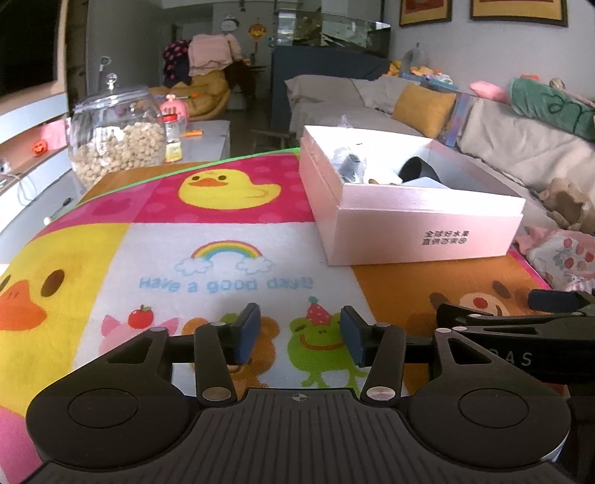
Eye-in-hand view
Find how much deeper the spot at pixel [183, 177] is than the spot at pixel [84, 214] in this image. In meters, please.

0.09 metres

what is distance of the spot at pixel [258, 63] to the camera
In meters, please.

3.54 metres

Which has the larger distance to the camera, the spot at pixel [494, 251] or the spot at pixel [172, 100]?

the spot at pixel [172, 100]

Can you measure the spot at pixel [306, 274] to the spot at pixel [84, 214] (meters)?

0.26 metres

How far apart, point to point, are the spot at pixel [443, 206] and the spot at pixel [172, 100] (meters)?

1.27 metres

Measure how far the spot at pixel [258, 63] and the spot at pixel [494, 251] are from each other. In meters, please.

4.39 metres

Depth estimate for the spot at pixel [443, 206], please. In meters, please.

0.20 metres

